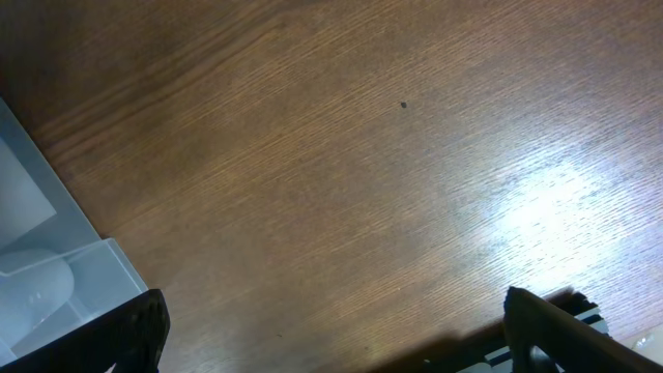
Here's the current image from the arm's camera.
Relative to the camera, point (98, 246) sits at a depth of 12in.
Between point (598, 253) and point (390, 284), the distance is 7in.
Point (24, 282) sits 10in from the camera.
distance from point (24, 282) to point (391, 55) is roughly 13in
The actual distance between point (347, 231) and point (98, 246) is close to 9in.
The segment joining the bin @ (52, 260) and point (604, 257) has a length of 19in.
